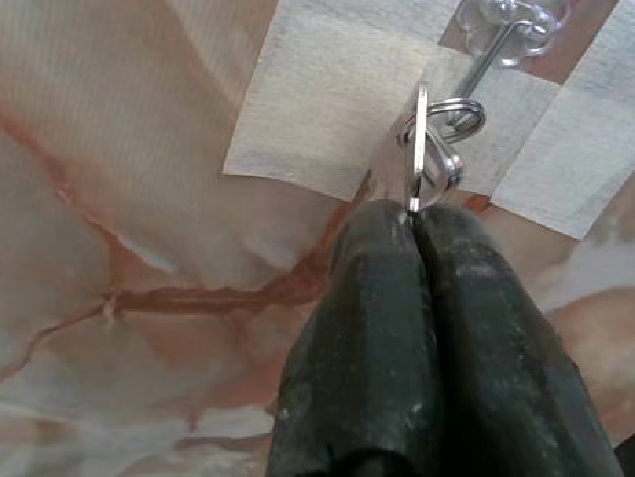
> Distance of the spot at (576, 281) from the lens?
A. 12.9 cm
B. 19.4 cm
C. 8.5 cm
B
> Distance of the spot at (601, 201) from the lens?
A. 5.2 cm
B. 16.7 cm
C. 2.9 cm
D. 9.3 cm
B
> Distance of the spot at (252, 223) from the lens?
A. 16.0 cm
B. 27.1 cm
A
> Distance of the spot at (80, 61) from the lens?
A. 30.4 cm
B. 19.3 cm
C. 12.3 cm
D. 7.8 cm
C
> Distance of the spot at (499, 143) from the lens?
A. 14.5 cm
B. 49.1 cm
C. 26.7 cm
A
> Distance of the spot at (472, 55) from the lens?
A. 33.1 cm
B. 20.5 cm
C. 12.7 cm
C
